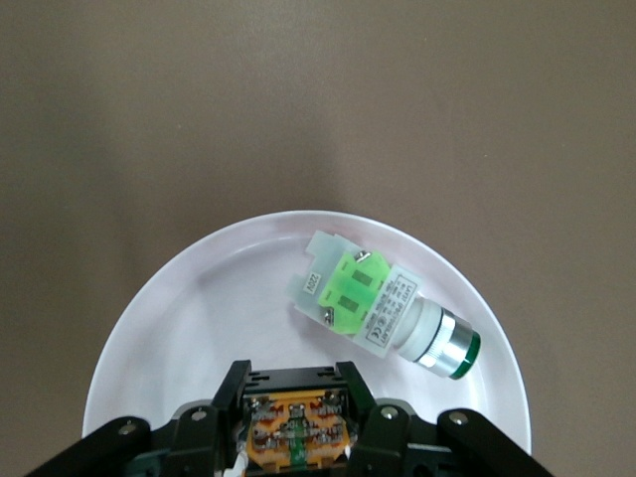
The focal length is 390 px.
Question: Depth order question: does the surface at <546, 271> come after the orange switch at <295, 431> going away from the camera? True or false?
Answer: true

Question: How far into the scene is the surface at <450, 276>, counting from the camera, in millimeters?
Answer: It's 168 mm away.

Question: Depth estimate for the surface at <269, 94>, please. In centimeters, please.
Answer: 19.7 cm from the camera.

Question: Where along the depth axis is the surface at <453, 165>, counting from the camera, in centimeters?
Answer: Its depth is about 19.5 cm.

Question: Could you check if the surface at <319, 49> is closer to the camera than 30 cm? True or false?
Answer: true

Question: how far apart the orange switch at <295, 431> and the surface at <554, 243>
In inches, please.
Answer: The distance is about 6.1 in.

